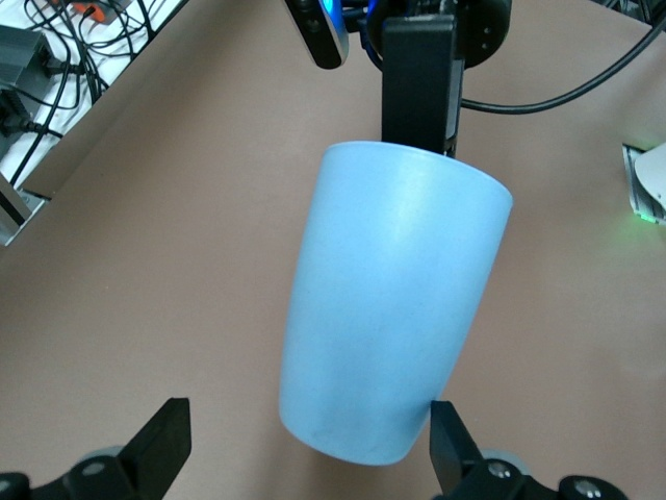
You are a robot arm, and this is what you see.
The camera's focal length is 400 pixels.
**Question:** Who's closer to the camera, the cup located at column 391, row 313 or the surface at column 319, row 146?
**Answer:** cup located at column 391, row 313

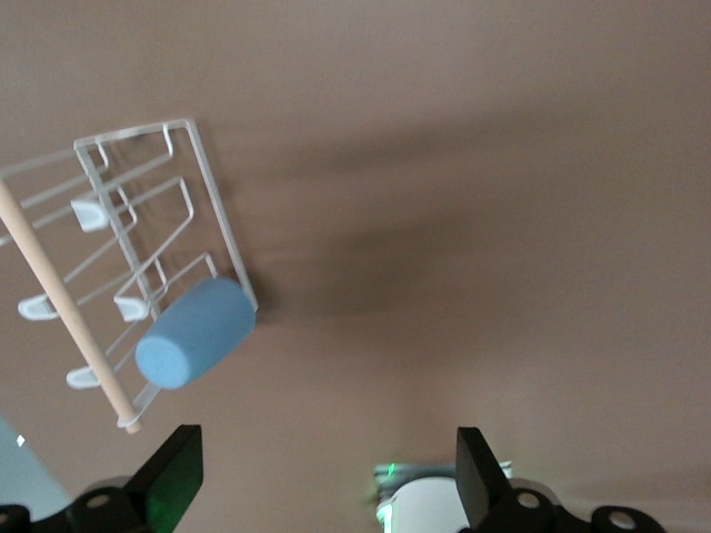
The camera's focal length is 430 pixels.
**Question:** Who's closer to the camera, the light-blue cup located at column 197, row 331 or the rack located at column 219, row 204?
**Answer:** light-blue cup

